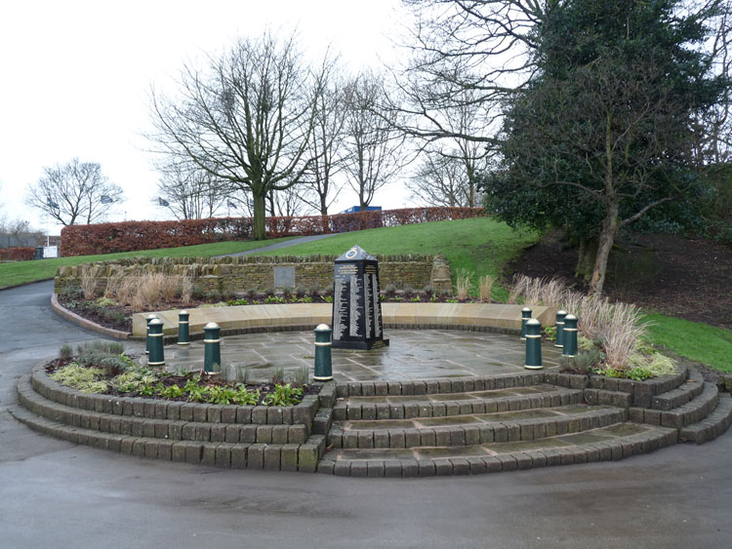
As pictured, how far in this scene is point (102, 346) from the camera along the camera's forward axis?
7.62m

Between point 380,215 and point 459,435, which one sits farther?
point 380,215

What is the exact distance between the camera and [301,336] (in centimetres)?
1038

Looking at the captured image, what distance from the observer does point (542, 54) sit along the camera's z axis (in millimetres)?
16156

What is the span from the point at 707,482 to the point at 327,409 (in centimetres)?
341

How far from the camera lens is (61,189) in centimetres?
5319

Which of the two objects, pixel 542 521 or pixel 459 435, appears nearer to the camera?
pixel 542 521

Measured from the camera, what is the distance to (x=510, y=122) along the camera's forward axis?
16.5 metres

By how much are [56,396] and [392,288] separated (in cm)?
1014

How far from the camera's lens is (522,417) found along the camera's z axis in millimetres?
5699

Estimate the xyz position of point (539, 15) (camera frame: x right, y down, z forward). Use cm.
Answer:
(508, -762, 1587)

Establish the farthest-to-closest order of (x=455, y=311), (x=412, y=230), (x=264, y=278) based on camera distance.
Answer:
1. (x=412, y=230)
2. (x=264, y=278)
3. (x=455, y=311)

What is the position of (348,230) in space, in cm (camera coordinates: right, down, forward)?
(-99, -254, 3133)

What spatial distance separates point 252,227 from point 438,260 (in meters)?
15.4

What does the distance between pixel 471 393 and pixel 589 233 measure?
12229 millimetres

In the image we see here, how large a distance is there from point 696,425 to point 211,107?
25.0m

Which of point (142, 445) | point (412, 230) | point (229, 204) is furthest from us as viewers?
point (229, 204)

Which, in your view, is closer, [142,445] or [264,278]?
[142,445]

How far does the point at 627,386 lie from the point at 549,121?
10599mm

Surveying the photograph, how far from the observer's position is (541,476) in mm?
4586

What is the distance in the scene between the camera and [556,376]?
6.64 m

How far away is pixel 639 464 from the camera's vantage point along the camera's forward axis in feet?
16.2

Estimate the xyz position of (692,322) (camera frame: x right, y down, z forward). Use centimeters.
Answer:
(853, 125, 1413)
